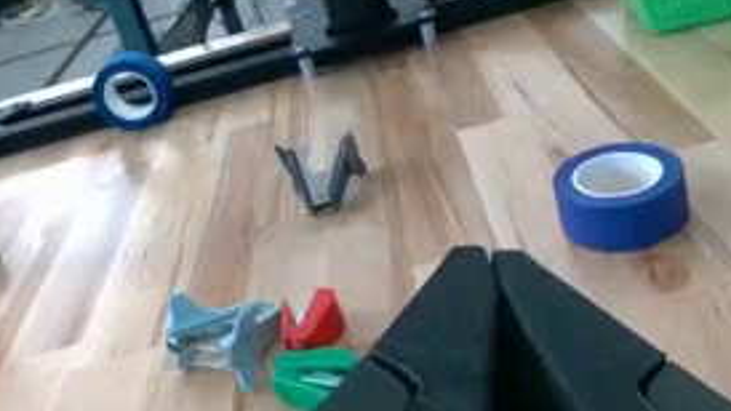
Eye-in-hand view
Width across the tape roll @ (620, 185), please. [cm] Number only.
5.8

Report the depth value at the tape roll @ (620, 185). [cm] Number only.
42.0

